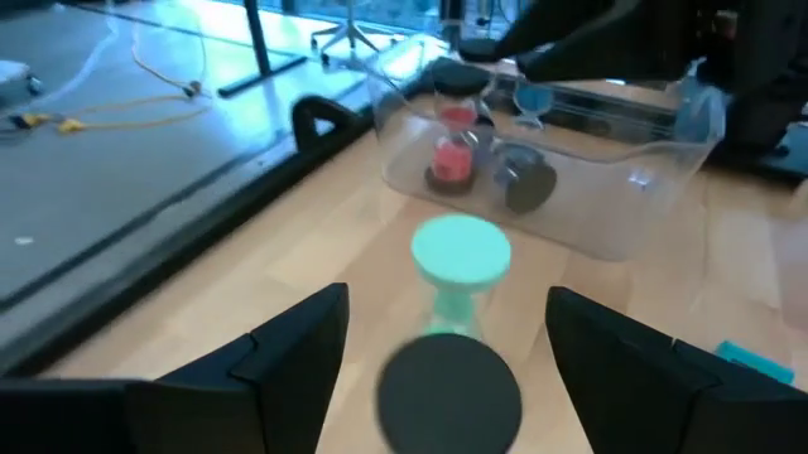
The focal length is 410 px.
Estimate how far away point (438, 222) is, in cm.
19.5
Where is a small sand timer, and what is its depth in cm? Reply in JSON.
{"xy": [461, 246], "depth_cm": 18.3}
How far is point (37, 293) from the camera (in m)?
1.357
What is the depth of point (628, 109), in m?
0.457
